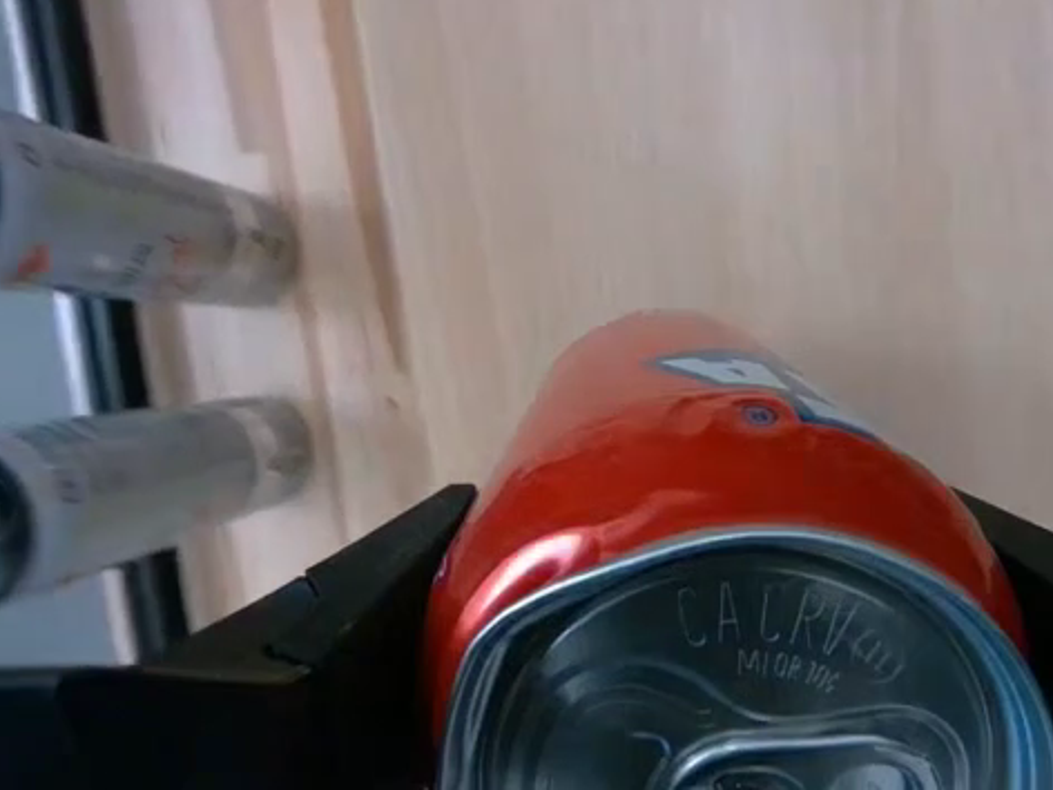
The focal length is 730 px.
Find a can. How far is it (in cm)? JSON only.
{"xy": [47, 210], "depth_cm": 22.1}
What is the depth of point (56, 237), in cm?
22.7
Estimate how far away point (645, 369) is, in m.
0.089
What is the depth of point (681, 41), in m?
0.189
